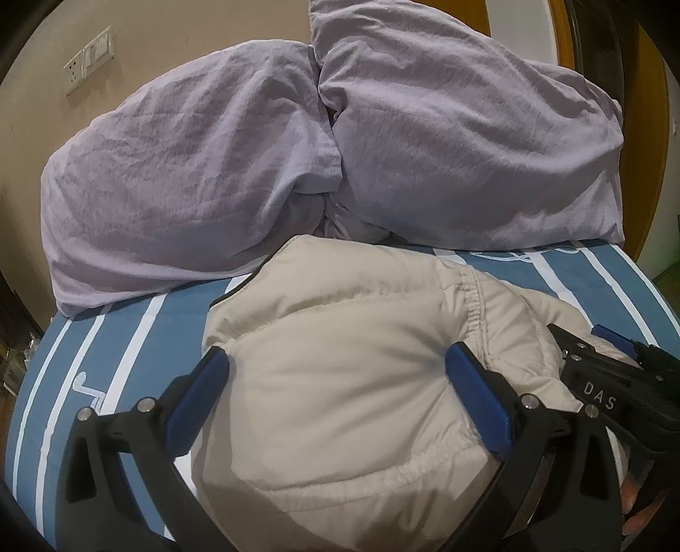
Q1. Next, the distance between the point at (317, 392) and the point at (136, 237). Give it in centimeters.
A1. I'd say 32.9 cm.

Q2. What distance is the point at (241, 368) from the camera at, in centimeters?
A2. Looks like 10.0 cm.

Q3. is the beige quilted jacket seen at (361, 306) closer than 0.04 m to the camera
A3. no

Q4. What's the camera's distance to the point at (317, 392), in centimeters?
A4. I'd say 8.6 cm.

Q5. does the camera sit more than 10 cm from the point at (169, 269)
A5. yes

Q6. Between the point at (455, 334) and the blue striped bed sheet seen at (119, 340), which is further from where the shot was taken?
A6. The blue striped bed sheet seen at (119, 340) is further away.

